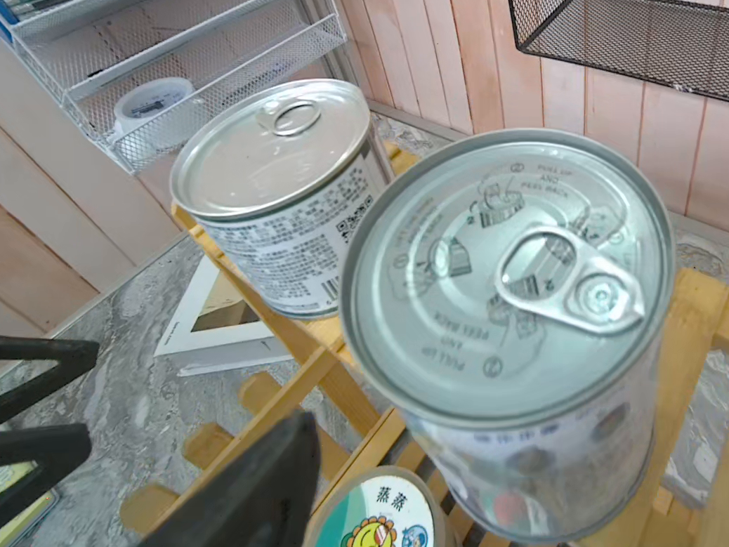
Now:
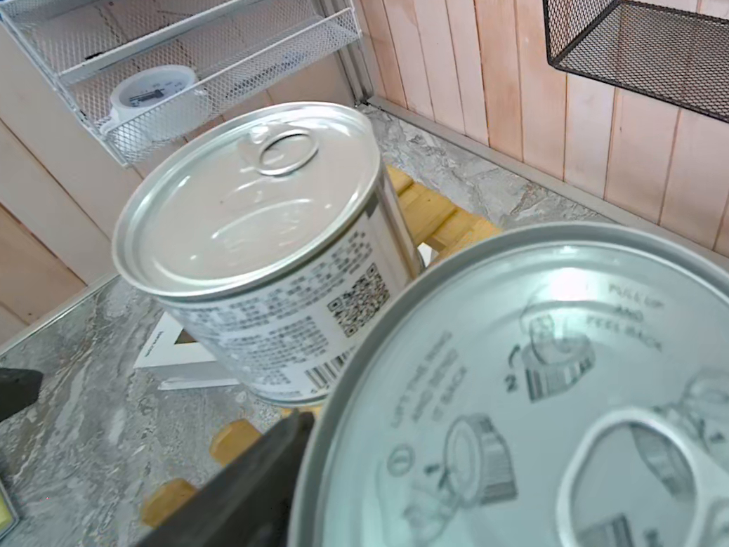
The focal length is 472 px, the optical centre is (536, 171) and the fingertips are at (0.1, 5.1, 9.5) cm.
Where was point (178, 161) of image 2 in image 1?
[209, 131]
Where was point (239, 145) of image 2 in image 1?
[256, 116]
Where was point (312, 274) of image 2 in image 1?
[324, 199]
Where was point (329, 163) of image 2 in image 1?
[330, 123]
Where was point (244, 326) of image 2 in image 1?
[275, 241]
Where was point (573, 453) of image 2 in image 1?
[507, 248]
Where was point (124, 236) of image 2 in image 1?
[177, 183]
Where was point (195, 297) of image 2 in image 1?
[239, 216]
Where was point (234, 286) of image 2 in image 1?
[267, 206]
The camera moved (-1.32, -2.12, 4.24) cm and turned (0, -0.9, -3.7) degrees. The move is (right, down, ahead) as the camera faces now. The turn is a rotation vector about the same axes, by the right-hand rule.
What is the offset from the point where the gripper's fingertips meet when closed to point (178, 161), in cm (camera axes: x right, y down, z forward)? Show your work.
Same point in image 1: (209, 131)
Lens distortion: small
With the camera's turn undone = (209, 131) rotated by (0, 0.9, 3.7) degrees = (223, 111)
Shift in y = 111 - 161 = -50 px
Pixels from centre = 111 - 171 = -60 px
Depth = (focal length * move down - pixels from centre * move ahead) / shift = (472 * (-2.12) - (-60) * 4.24) / (-50) = (-1000.64 - (-254.4)) / (-50) = -746.24 / (-50) = 14.9 cm
Right of the camera = (x - centre x) * depth / focal length = (178 - 536) * 14.9 / 472 = -11.3 cm
Down from the camera = (y - centre y) * depth / focal length = (161 - 171) * 14.9 / 472 = -0.3 cm
From the fingertips = (right, down, depth) - fingertips = (-11.3, -0.3, 14.9) - (0.1, 5.1, 9.5) = (-11.4, -5.4, 5.4) cm
Is that point where the fingertips would close? no
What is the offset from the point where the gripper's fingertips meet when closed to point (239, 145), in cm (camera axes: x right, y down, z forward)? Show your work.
Same point in image 1: (256, 116)
Lens distortion: small
With the camera's turn undone = (256, 116) rotated by (0, 0.9, 3.7) degrees = (270, 99)
Shift in y = 99 - 145 = -46 px
Pixels from centre = 99 - 171 = -72 px
Depth = (focal length * move down - pixels from centre * move ahead) / shift = (472 * (-2.12) - (-72) * 4.24) / (-46) = (-1000.64 - (-305.28)) / (-46) = -695.36 / (-46) = 15.1 cm
Right of the camera = (x - centre x) * depth / focal length = (239 - 536) * 15.1 / 472 = -9.5 cm
Down from the camera = (y - centre y) * depth / focal length = (145 - 171) * 15.1 / 472 = -0.8 cm
From the fingertips = (right, down, depth) - fingertips = (-9.5, -0.8, 15.1) - (0.1, 5.1, 9.5) = (-9.6, -5.9, 5.6) cm
Is that point where the fingertips would close? no
